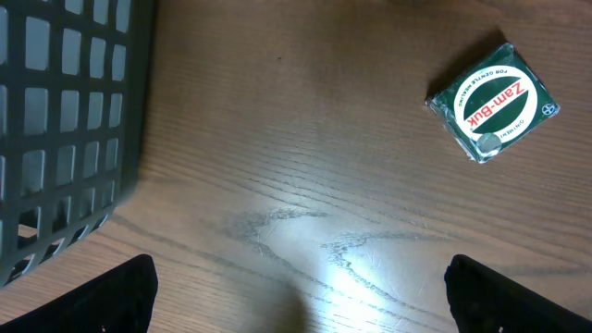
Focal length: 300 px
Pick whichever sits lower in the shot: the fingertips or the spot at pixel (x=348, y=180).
the fingertips
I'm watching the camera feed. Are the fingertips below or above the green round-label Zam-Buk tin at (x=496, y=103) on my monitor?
below
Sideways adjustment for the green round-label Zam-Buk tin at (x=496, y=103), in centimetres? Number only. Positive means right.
14.4
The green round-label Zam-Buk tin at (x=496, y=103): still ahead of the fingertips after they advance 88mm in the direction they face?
yes
